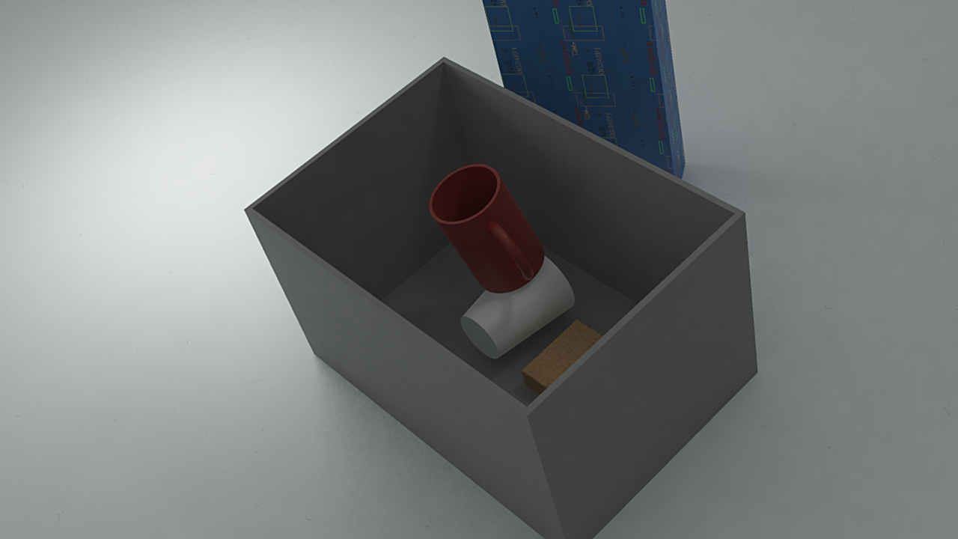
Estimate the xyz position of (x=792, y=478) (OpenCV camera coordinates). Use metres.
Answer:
(0.278, 0.186, 1.134)

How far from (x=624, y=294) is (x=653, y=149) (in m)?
0.160

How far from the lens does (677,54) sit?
1555mm

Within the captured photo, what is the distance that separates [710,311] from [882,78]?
0.508m

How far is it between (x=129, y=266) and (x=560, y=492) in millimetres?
681

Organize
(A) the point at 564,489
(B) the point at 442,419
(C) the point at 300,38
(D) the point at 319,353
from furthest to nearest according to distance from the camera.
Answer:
(C) the point at 300,38, (D) the point at 319,353, (B) the point at 442,419, (A) the point at 564,489

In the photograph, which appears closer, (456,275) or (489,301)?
(489,301)

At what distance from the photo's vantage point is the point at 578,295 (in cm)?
132.6

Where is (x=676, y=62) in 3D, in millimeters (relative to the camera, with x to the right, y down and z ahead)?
(239, -250, 1545)

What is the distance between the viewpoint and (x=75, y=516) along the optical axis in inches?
50.13

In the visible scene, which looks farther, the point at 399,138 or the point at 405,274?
the point at 405,274

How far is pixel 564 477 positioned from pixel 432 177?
41.7 cm

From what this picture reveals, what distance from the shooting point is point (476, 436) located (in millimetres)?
1100

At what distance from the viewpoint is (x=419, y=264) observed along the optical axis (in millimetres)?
1396

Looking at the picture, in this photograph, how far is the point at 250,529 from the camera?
1219 millimetres

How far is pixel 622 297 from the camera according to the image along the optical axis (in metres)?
1.311

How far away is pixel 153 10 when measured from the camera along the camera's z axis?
1867mm
